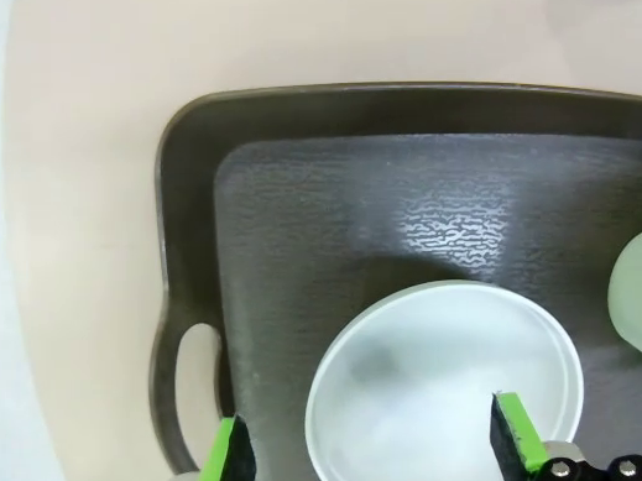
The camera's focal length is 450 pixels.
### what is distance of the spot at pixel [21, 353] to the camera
approx. 20.1 centimetres

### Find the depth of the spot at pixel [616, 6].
approx. 19.4 centimetres

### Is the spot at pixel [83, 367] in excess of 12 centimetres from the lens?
yes

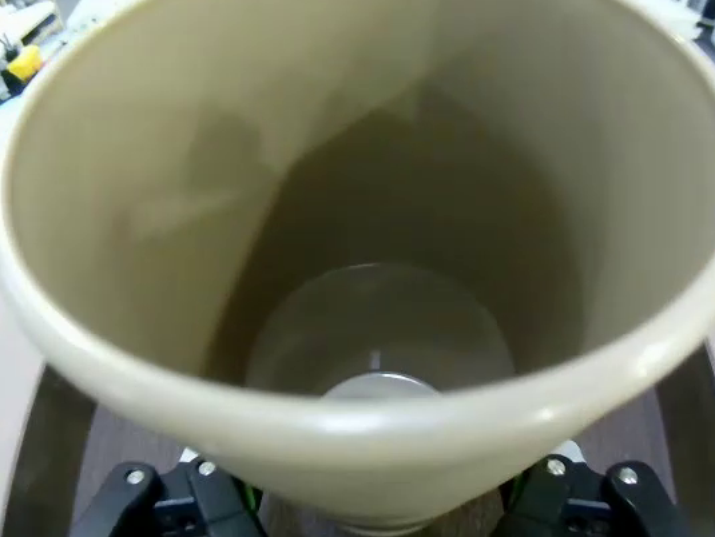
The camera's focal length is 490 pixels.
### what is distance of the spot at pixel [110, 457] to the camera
approx. 17.8 centimetres

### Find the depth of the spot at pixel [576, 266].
approx. 10.0 centimetres

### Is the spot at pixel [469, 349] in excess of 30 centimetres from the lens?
no

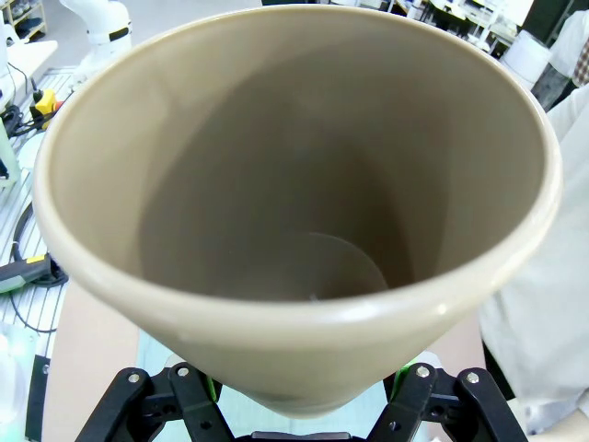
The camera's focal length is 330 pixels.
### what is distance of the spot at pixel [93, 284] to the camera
approx. 4.5 centimetres

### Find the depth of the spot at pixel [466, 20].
approx. 217.0 centimetres

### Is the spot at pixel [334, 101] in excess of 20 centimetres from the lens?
no

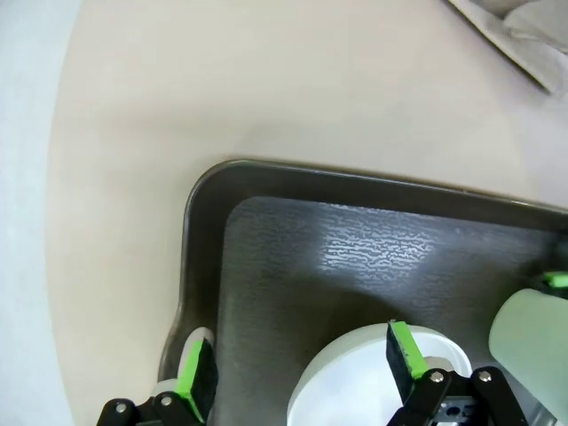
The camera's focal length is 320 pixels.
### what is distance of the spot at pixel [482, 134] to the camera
approx. 20.5 centimetres

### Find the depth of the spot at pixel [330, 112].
approx. 18.6 centimetres

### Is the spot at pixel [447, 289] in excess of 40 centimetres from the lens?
no

